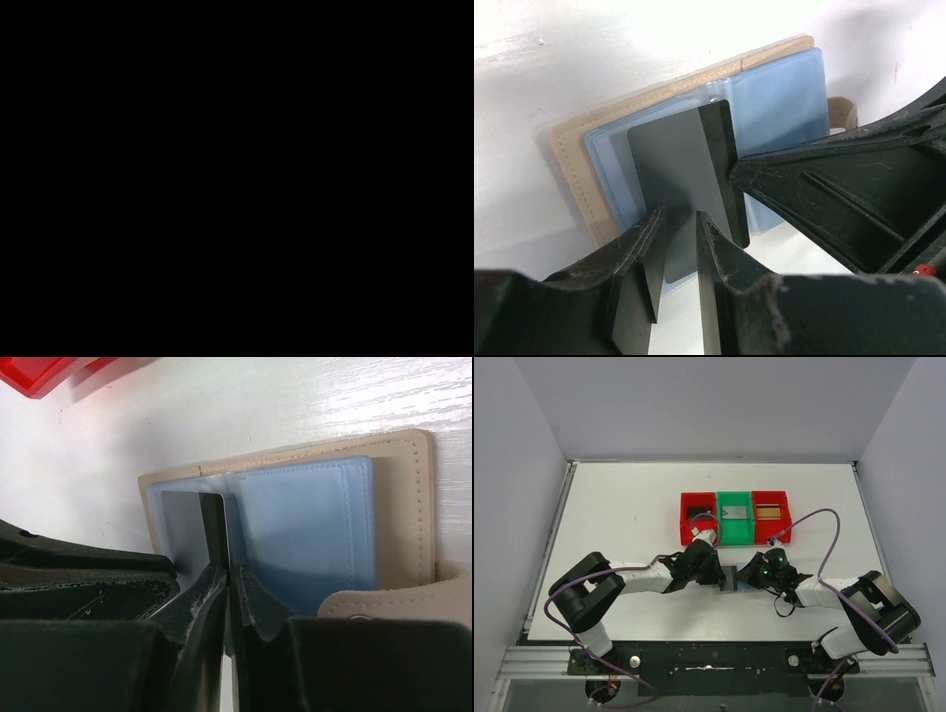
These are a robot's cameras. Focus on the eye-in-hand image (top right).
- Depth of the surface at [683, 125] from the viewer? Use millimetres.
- 153 mm
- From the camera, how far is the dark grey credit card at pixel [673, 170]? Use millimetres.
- 155 mm
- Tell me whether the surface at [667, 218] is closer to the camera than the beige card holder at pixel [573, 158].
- No
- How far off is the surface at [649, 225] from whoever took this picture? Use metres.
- 0.115 m
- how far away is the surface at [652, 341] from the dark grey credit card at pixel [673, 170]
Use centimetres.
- 10.1 cm
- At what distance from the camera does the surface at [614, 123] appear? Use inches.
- 5.4 in
